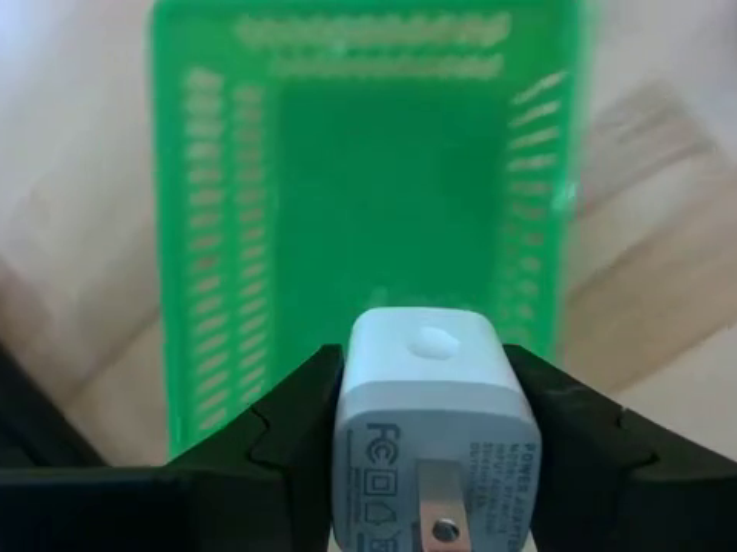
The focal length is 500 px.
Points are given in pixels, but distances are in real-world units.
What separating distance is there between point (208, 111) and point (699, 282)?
175 millimetres

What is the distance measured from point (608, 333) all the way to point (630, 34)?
10.3cm

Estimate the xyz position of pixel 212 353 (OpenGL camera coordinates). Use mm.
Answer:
(-54, -27, -171)

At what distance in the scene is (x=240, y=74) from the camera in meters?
0.15

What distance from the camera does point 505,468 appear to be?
75mm

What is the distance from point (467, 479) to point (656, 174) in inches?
5.53

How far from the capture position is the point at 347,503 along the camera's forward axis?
0.08 metres

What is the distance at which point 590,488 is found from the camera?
6.4 cm

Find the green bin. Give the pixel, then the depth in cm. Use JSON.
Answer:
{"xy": [364, 200], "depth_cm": 18.6}

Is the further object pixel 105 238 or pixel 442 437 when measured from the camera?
pixel 105 238

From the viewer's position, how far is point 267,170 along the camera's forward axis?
0.611ft

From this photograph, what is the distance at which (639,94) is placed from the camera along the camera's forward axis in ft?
0.54

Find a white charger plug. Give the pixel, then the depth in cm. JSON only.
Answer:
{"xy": [421, 430], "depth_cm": 7.4}

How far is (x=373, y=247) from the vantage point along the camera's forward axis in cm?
18.9

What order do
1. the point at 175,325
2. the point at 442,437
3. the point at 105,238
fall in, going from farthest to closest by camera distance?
the point at 105,238 → the point at 175,325 → the point at 442,437

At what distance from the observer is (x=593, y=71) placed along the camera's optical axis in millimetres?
166

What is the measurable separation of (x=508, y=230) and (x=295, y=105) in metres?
0.09

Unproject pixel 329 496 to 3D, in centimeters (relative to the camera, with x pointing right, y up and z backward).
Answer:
(-0.6, -3.5, -7.9)

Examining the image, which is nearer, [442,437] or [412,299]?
[442,437]
